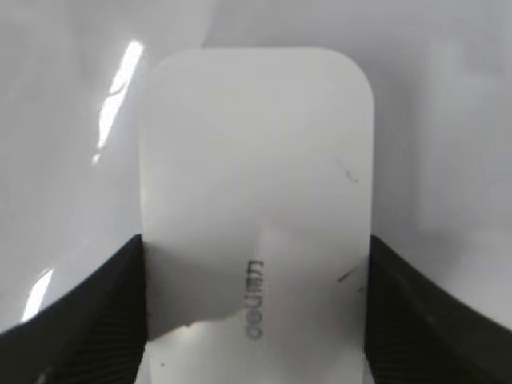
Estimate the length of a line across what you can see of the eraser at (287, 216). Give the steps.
Physical size ~ 6.0 cm
Endpoints: (142, 216), (370, 216)
Size in the image = 370 - 142 = 228 px
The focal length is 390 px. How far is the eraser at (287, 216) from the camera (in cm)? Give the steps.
Distance from the camera = focal length * physical size / size in the image = 390 * 6.0 / 228 = 10.3 cm
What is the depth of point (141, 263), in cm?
10.1
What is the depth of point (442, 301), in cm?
8.2
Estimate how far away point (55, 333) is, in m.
0.07
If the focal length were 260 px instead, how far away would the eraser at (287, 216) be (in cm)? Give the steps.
Distance from the camera = focal length * physical size / size in the image = 260 * 6.0 / 228 = 6.8 cm
